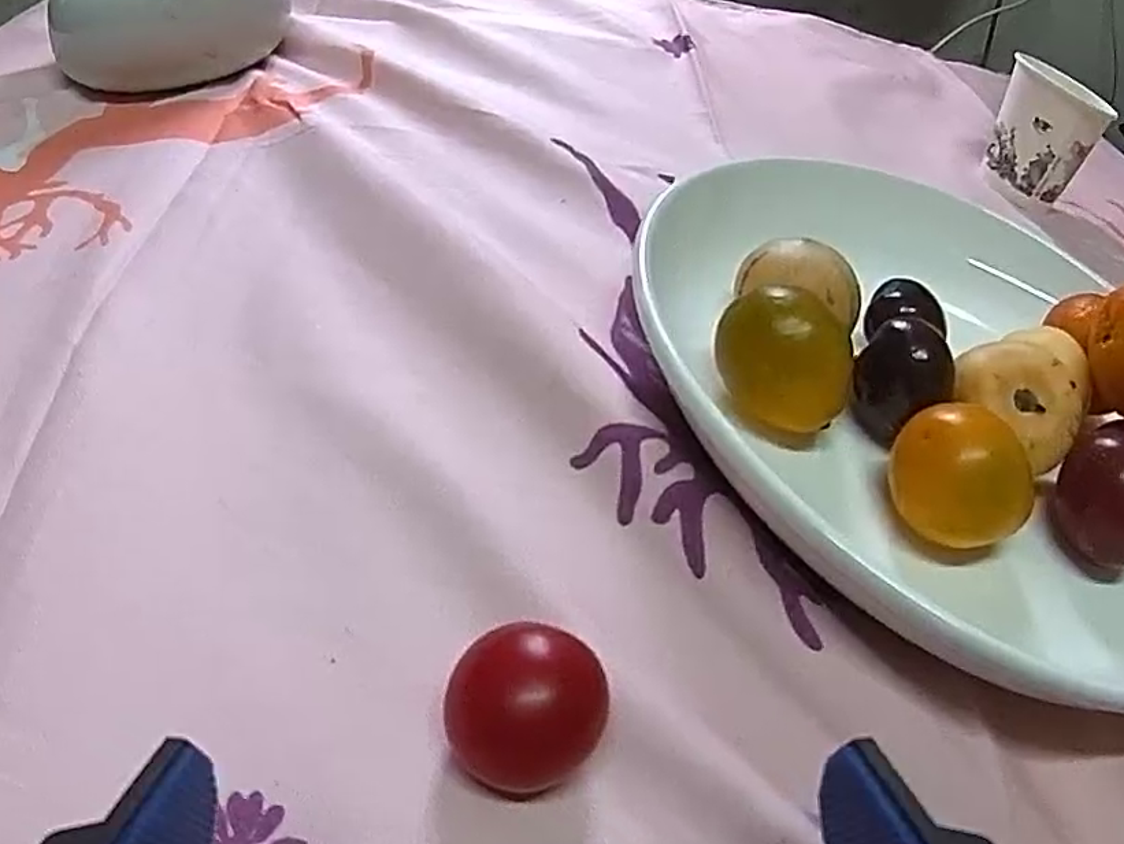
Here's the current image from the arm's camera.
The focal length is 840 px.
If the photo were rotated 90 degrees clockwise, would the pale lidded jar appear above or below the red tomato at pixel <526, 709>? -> above
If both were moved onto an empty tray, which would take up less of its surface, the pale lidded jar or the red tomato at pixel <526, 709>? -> the red tomato
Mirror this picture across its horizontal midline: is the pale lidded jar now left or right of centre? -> left
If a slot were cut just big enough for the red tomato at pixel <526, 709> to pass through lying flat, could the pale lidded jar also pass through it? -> no
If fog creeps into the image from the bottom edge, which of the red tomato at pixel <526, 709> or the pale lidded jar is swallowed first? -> the red tomato
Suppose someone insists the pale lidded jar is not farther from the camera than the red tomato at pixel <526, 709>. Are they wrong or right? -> wrong
